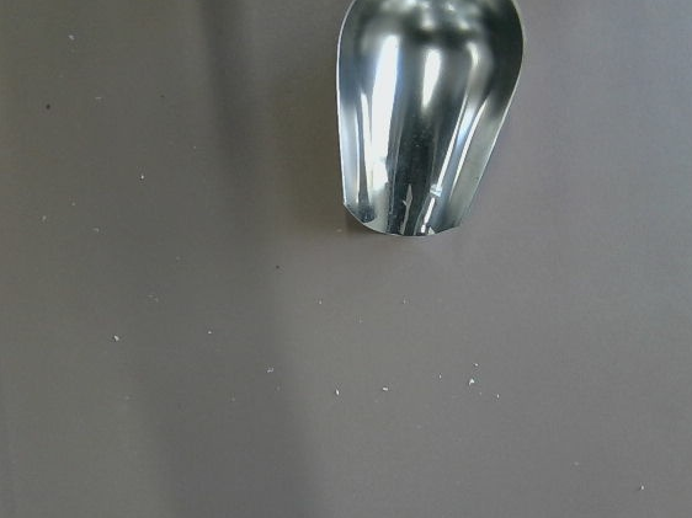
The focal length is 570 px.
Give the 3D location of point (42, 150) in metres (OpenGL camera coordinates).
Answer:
(-0.182, 0.065, -0.337)

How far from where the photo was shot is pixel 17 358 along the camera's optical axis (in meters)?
0.34

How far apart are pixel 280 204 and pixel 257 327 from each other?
0.246 ft

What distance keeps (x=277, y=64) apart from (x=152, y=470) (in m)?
0.26

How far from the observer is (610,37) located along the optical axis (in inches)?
12.95

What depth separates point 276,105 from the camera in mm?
334

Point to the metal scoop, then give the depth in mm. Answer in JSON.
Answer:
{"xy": [427, 95], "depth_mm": 309}

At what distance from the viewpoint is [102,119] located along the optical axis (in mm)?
336

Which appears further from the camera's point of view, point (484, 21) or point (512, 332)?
point (512, 332)

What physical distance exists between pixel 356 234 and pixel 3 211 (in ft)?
0.70

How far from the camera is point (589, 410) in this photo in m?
0.34

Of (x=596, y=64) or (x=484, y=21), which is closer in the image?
(x=484, y=21)

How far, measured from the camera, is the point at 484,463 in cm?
34.3

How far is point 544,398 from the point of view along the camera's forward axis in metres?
0.34

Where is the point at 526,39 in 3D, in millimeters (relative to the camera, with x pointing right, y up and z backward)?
(104, 127, -330)

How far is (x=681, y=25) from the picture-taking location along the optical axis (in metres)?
0.33

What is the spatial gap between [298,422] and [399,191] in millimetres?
151
